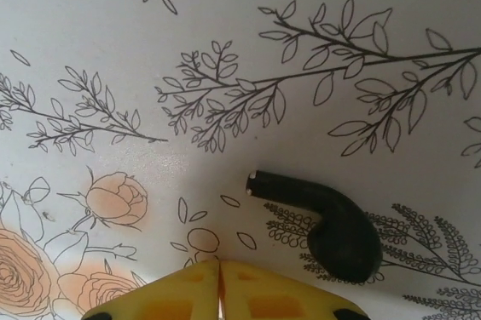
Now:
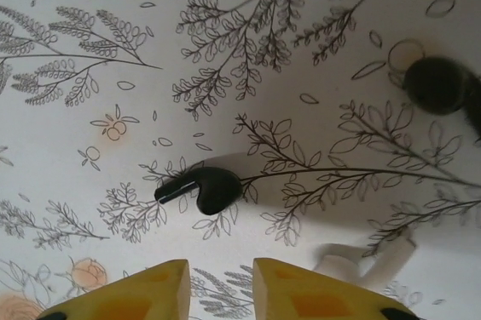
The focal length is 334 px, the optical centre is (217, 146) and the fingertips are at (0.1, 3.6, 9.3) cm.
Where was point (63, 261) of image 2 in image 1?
[76, 174]
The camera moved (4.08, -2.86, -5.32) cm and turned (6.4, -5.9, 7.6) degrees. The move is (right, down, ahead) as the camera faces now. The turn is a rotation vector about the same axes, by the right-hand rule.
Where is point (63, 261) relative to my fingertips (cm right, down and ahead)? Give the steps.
In image 1: (76, 174)
Lens distortion: small
With the camera's turn undone = (76, 174) rotated by (-6.4, 5.9, -7.6) degrees = (120, 226)
Disparity in x = 120 - 63 = 57 px
Pixels from centre = 120 - 217 = -97 px
Depth = (focal length * move right - pixels from centre * move ahead) / disparity = (334 * 4.08 - (-97) * (-5.32)) / 57 = (1362.72 - 516.04) / 57 = 846.68 / 57 = 14.9 cm
Right of the camera = (x - centre x) * depth / focal length = (63 - 217) * 14.9 / 334 = -6.9 cm
Down from the camera = (y - centre y) * depth / focal length = (261 - 146) * 14.9 / 334 = 5.1 cm
From the fingertips = (right, down, depth) - fingertips = (-6.9, 5.1, 14.9) - (0.1, 3.6, 9.3) = (-7.0, 1.5, 5.6) cm
Between the fingers? no
